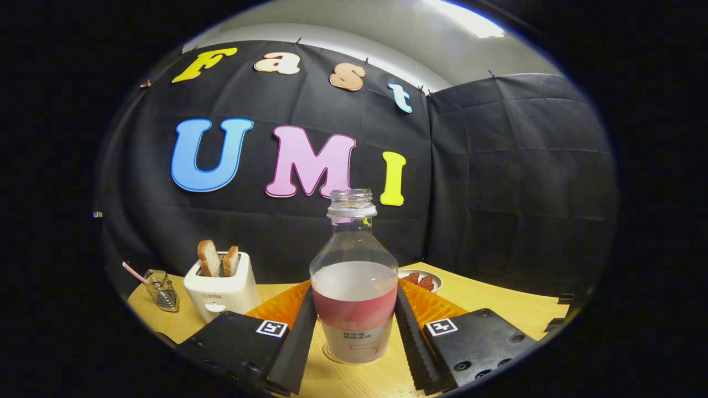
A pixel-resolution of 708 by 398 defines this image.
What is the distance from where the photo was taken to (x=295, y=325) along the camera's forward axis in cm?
7.4

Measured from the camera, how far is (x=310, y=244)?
2.145 feet

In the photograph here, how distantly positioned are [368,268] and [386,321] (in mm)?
55

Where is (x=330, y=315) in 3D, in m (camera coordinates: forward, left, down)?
(0.099, 0.020, 0.084)

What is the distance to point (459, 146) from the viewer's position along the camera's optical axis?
1.009 metres

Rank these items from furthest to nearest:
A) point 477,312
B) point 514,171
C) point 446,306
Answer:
point 514,171, point 446,306, point 477,312

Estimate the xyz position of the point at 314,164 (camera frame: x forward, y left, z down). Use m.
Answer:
(0.657, 0.174, -0.182)

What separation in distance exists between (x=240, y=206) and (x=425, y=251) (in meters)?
1.068

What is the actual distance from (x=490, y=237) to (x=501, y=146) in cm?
62.6

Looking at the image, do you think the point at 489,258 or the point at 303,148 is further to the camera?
the point at 489,258

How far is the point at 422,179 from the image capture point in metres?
1.048

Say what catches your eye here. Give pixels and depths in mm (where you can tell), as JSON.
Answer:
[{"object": "coaster", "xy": [327, 355]}, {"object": "wooden table", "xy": [498, 304]}, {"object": "white toaster", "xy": [222, 287], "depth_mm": 193}, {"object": "small wire basket", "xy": [162, 290]}]

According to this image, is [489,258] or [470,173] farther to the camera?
[470,173]

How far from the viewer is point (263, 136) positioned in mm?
536

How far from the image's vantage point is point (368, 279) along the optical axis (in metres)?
0.098

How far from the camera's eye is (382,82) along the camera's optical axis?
34.30 inches

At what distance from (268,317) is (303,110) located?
2.529ft

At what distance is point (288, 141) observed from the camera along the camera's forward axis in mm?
593
